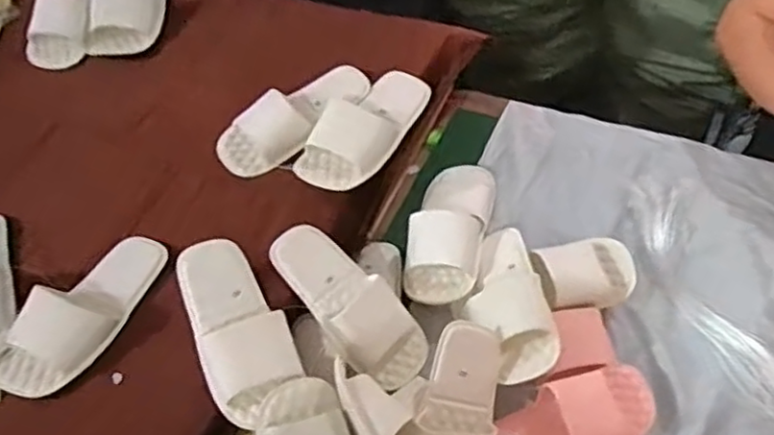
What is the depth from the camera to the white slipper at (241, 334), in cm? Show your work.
Edge pixels: (192, 245), (254, 427)
Physical size across the view ~ 22.2 cm
Apparent size = sqrt((254 - 192)**2 + (427 - 245)**2) = 192 px
Focal length ~ 680 px
Depth = focal length * physical size / apparent size = 680 * 22.2 / 192 = 78.6 cm
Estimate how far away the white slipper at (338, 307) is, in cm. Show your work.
Edge pixels: (293, 226), (406, 383)
Physical size across the view ~ 23.4 cm
Apparent size = sqrt((406 - 293)**2 + (383 - 226)**2) = 193 px
Depth = focal length * physical size / apparent size = 680 * 23.4 / 193 = 82.4 cm
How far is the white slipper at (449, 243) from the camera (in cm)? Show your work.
Edge pixels: (462, 165), (429, 305)
Physical size across the view ~ 20.0 cm
Apparent size = sqrt((462 - 429)**2 + (305 - 165)**2) = 144 px
Depth = focal length * physical size / apparent size = 680 * 20.0 / 144 = 94.4 cm
